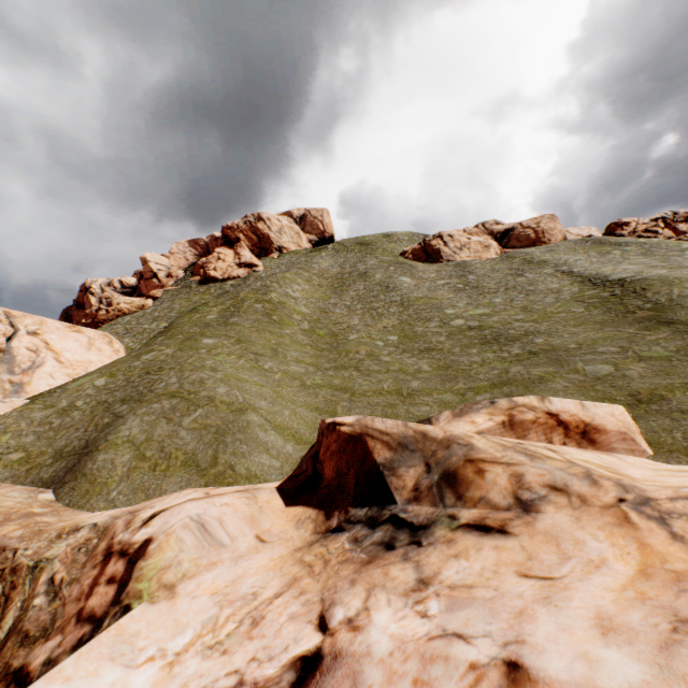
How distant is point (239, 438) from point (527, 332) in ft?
65.4

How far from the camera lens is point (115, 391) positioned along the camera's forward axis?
19562 mm

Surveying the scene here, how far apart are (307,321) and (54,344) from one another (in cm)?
1941

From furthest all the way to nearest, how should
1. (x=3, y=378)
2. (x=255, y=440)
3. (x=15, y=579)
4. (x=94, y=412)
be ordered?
(x=3, y=378) → (x=94, y=412) → (x=255, y=440) → (x=15, y=579)

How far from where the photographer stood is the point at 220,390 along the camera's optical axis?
17359mm

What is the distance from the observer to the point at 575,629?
3795 millimetres

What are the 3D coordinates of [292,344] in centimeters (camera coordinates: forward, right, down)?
(2759, -410, 4)

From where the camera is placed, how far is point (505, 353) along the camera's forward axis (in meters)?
21.6

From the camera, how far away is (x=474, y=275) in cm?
4309

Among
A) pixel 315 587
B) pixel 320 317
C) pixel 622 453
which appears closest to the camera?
pixel 315 587

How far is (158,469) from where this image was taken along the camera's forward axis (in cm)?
1273

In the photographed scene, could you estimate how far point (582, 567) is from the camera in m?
5.18

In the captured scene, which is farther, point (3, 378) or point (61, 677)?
point (3, 378)

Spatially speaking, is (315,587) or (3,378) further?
(3,378)

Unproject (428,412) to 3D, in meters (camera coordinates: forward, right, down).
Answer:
(17.03, 4.18, 3.38)

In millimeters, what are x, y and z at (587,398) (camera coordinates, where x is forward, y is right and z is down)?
(14852, 10512, 2344)

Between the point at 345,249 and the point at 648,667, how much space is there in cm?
7271

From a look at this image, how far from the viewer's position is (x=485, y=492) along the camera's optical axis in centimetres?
740

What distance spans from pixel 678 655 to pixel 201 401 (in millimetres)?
16367

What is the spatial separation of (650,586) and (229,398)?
15.6 metres

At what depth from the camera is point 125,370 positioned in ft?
72.4

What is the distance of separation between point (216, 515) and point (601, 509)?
27.6 ft
